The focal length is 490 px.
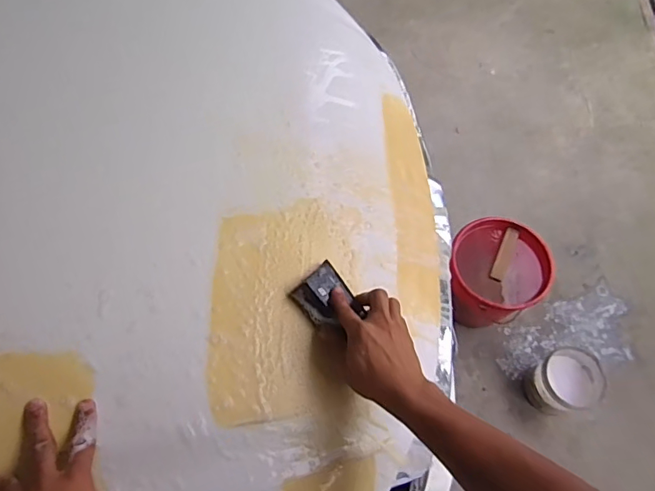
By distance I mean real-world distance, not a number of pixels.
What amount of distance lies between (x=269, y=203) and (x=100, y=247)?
0.213 meters

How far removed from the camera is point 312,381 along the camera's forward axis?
22.67 inches

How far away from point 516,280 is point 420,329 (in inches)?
28.97

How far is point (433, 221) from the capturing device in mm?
821

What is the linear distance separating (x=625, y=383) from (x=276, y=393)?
134.9cm

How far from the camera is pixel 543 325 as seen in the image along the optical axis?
1.544 m

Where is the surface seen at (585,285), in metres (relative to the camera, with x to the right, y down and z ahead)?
(0.828, 0.132, 1.615)

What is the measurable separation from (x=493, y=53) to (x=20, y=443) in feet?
7.030

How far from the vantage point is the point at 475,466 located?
1.470 feet

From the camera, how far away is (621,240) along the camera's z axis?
5.575 ft

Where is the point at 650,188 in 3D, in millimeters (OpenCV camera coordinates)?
(1149, -202, 1805)

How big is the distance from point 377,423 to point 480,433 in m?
0.179

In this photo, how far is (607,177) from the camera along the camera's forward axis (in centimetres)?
180.2

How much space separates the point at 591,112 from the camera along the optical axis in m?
1.977

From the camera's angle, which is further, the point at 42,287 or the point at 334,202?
the point at 334,202

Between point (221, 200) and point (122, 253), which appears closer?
point (122, 253)

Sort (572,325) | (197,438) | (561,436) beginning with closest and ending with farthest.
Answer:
1. (197,438)
2. (561,436)
3. (572,325)

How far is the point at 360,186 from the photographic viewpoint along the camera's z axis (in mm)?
722

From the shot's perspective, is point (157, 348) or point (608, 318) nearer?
point (157, 348)

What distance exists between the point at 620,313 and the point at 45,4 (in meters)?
1.705

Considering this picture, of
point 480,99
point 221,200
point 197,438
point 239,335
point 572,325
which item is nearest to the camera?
point 197,438

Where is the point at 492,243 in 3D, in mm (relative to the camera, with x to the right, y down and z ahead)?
(440, -3, 1340)

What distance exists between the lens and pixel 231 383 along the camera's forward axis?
0.538 meters
